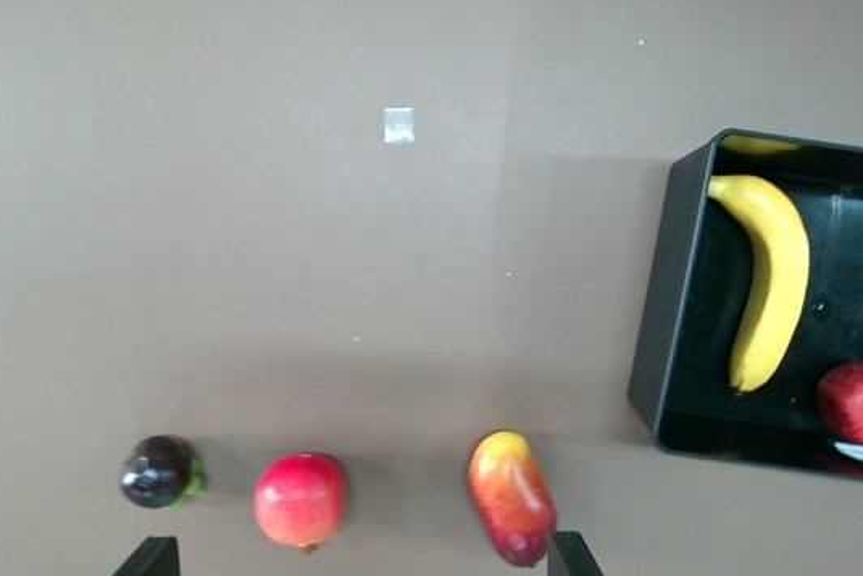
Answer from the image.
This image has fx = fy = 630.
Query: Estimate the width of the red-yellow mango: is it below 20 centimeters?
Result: yes
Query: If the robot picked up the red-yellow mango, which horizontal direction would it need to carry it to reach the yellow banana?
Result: right
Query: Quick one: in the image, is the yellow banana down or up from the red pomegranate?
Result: up
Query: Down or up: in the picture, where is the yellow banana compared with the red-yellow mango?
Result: up
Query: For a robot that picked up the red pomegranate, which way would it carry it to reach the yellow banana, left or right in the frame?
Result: right
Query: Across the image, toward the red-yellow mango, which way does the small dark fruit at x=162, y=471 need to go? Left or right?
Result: right
